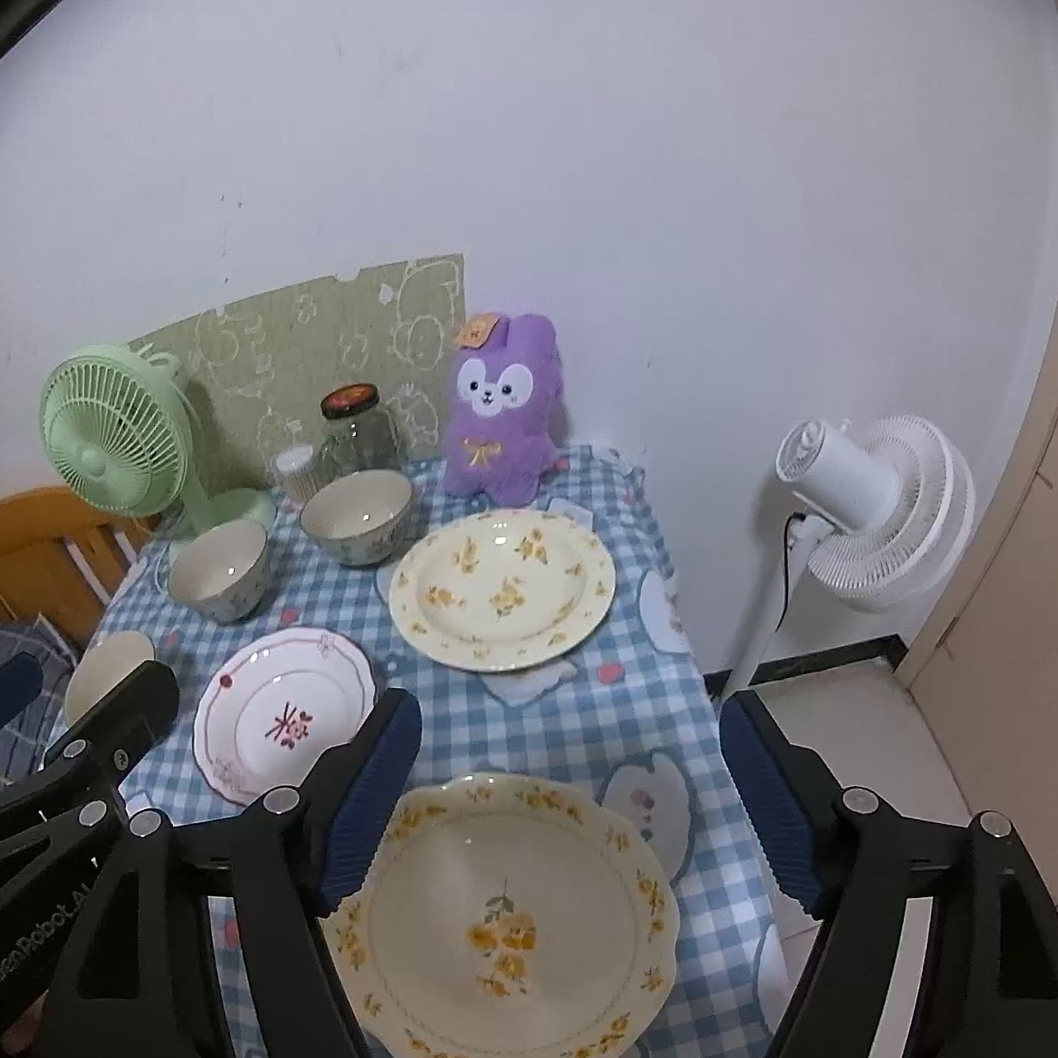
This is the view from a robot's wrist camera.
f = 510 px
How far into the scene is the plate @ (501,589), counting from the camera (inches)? From the viewpoint of this photo, the plate @ (501,589) is 19.2in away.
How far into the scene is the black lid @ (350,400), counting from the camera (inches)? From the viewpoint of this photo, the black lid @ (350,400) is 20.6in away.
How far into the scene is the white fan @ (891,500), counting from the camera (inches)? From the viewpoint of this photo, the white fan @ (891,500) is 22.1in away.
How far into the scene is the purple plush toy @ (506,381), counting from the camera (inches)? From the viewpoint of this photo, the purple plush toy @ (506,381) is 20.8in away.
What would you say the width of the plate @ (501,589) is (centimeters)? The plate @ (501,589) has a width of 20.4cm.
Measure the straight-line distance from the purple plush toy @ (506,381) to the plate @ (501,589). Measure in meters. The estimated distance from the plate @ (501,589) to the purple plush toy @ (506,381) is 0.229m.
